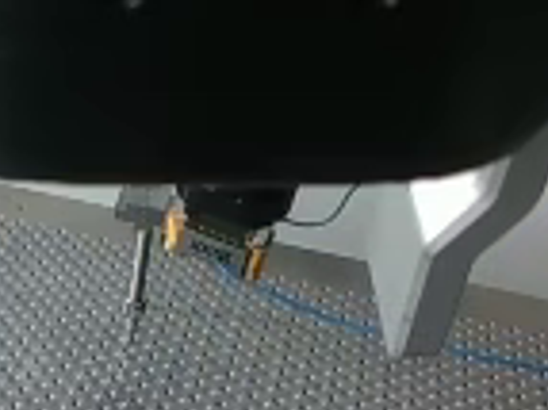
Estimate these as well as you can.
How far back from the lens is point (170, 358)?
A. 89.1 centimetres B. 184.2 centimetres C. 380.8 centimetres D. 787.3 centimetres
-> A.
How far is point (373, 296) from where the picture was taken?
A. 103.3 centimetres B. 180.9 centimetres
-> A.
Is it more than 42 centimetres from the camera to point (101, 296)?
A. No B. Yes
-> B.
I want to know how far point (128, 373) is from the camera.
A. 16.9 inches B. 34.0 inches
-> B.
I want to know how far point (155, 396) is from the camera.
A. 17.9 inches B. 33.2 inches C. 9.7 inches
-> B.
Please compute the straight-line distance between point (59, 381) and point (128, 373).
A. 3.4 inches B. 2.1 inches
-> B.
